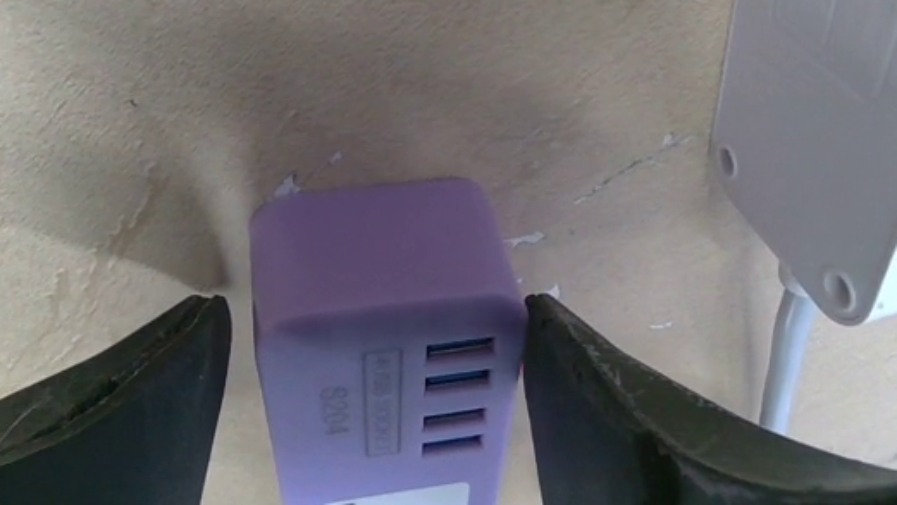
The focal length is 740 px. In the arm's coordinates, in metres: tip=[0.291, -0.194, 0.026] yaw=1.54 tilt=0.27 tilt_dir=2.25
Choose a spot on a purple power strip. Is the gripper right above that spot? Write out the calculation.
Purple power strip: at (388, 302)
Going straight down, the gripper lands at: (373, 309)
Gap right in the picture ~ -0.001 m
Gap up in the picture ~ 0.022 m
Picture right, in the arm's axes = (cos(yaw), sin(yaw)) = (cos(1.54), sin(1.54)) = (0.031, 1.000)
Picture up, in the arm's axes = (-sin(yaw), cos(yaw)) = (-1.000, 0.031)
Move = gap right * picture right + gap up * picture up = -0.001 * (0.031, 1.000) + 0.022 * (-1.000, 0.031) = (-0.022, 0.000) m
Goal = tip + move = (0.291, -0.194) + (-0.022, 0.000) = (0.269, -0.194) m
Distance to move = sqrt((-0.022)**2 + 0.000**2) = 0.022 m
Lined up (within 0.02 m)? 0.022 >= 0.02, so no
